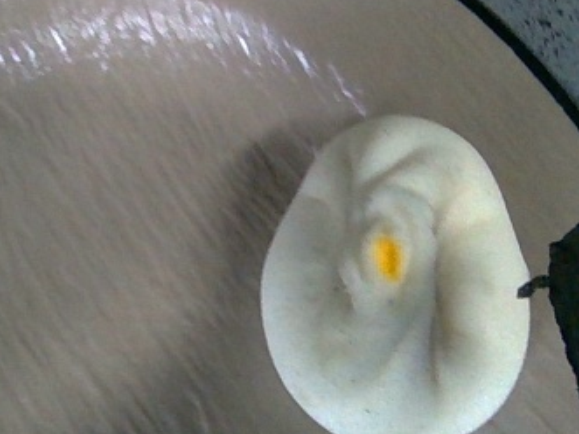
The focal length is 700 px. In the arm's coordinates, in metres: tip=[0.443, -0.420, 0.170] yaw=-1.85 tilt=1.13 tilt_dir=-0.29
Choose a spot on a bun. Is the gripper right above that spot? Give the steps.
Bun: at (394, 282)
Spot straight below the gripper: (222, 357)
Gap right in the image ≈ 0.027 m
Gap up in the image ≈ 0.006 m
Image right, in the arm's axes = (cos(yaw), sin(yaw)) = (cos(-1.85), sin(-1.85)) = (-0.276, -0.961)
Image up, in the arm's axes = (-sin(yaw), cos(yaw)) = (0.961, -0.276)
Move = gap right · image right + gap up · image up = 0.027 · (-0.276, -0.961) + 0.006 · (0.961, -0.276) = (-0.002, -0.028) m
Target = tip + move = (0.443, -0.420) + (-0.002, -0.028) = (0.441, -0.448) m
Distance to move = √((-0.002)² + (-0.028)²) = 0.028 m
Lined up (within 0.02 m)? 0.028 ≥ 0.02, so no
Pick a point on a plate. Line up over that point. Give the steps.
Plate: at (69, 142)
Spot straight below the gripper: (222, 357)
Gap right in the image ≈ -0.036 m
Gap up in the image ≈ 0.046 m
Image right, in the arm's axes = (cos(yaw), sin(yaw)) = (cos(-1.85), sin(-1.85)) = (-0.276, -0.961)
Image up, in the arm's axes = (-sin(yaw), cos(yaw)) = (0.961, -0.276)
Move = gap right · image right + gap up · image up = -0.036 · (-0.276, -0.961) + 0.046 · (0.961, -0.276) = (0.054, 0.022) m
Target = tip + move = (0.443, -0.420) + (0.054, 0.022) = (0.497, -0.398) m
Distance to move = √(0.054² + 0.022²) = 0.058 m
Lined up before moving (within 0.02 m)? 0.058 ≥ 0.02, so no
